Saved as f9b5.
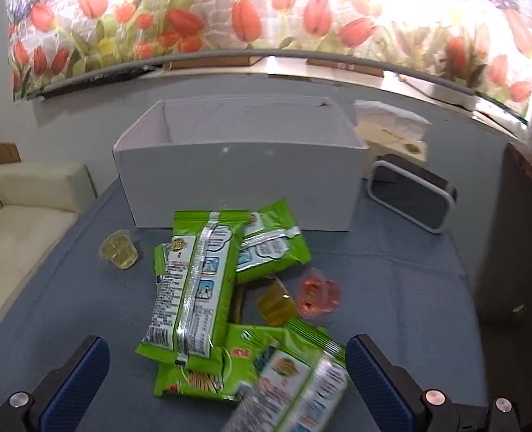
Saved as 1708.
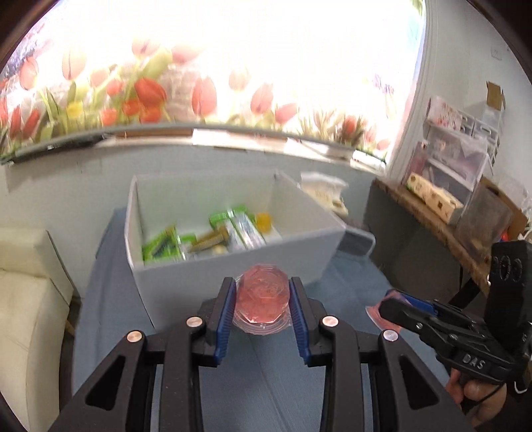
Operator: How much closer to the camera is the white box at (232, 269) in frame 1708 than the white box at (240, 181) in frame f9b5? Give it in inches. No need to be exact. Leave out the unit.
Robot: 4
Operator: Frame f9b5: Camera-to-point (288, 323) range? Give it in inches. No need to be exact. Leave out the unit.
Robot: 9
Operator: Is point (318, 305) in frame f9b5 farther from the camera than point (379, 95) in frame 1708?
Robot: no
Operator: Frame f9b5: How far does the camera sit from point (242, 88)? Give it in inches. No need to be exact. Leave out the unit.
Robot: 24
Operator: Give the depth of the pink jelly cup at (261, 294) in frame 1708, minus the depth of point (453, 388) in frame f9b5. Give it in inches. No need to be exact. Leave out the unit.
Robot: -3
